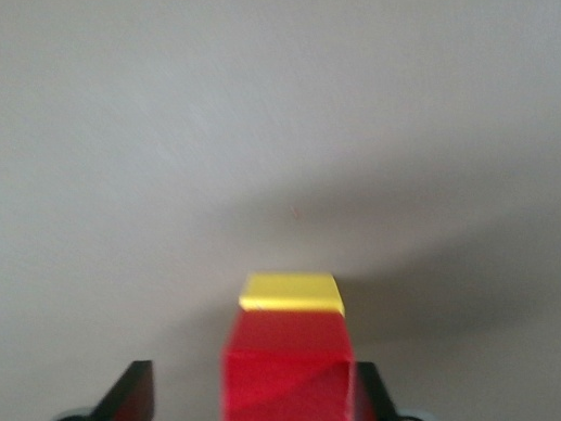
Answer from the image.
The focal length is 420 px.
Depth reading at the spot at (186, 201)?
Roughly 25.2 cm from the viewpoint.

Depth reading at the yellow block at pixel (291, 292)?
Roughly 23.1 cm from the viewpoint.

Depth reading at the red block at pixel (288, 404)?
Roughly 16.8 cm from the viewpoint.

Depth reading at the spot at (300, 46)?
Roughly 24.0 cm from the viewpoint.

Depth reading at the spot at (240, 209)?
Roughly 25.2 cm from the viewpoint.

Depth reading at the spot at (334, 206)?
Roughly 25.1 cm from the viewpoint.

What's the depth of the spot at (123, 93) in this frame?
It's roughly 24.6 cm from the lens.

I'd like to know the distance between the red block at pixel (288, 404) and the spot at (253, 122).
About 15.2 cm apart.

